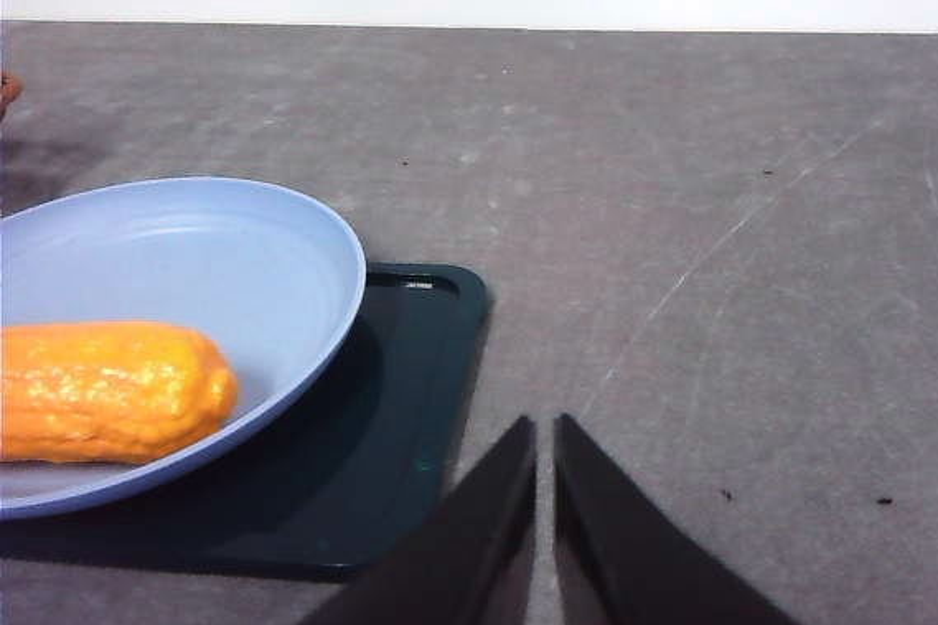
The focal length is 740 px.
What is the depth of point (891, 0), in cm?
68.1
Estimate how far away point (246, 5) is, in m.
0.734
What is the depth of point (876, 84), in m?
0.593
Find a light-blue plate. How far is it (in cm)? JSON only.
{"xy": [249, 253], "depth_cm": 36.8}
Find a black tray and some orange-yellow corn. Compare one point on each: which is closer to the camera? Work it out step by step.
Black tray: at (388, 427), depth: about 28.1 cm
Orange-yellow corn: at (109, 390), depth: about 24.3 cm
Comparison: 24.3 < 28.1
Closer: orange-yellow corn
